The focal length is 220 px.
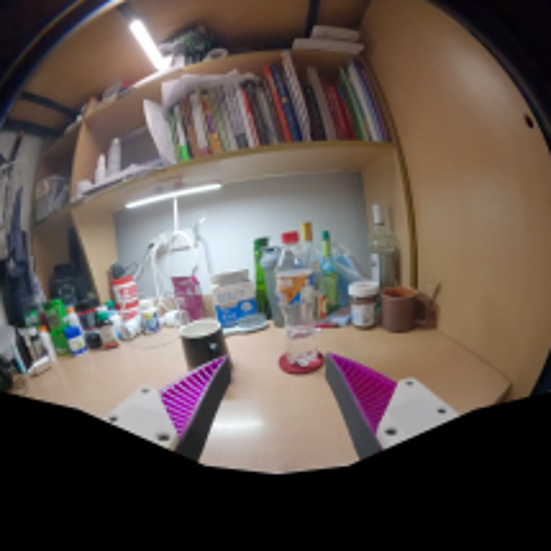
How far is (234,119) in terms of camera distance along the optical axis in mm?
492

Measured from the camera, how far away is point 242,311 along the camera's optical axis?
0.68 metres

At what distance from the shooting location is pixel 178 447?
0.06 m

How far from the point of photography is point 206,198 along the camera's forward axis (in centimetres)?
85.4

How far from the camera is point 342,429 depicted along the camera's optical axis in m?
0.24

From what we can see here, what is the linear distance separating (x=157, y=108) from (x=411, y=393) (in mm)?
850

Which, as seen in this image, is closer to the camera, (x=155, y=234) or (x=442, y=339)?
(x=442, y=339)

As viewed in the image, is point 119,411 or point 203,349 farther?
point 203,349

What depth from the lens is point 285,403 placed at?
321mm

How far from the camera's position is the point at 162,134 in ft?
1.62

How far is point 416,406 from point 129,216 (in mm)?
1106

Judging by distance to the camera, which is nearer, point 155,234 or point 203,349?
point 203,349

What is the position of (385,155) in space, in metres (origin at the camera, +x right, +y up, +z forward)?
(0.322, 0.351, 0.527)

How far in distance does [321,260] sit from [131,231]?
2.704 ft

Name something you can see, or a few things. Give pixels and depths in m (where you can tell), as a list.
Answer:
- dark cup (201, 342): 0.390 m
- clear bottle (298, 293)
- wooden desk (272, 426): 0.272 m

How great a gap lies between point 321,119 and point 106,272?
899 millimetres

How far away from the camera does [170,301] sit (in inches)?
29.86

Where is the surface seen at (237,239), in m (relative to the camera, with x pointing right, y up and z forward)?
(-0.155, 0.144, 0.886)
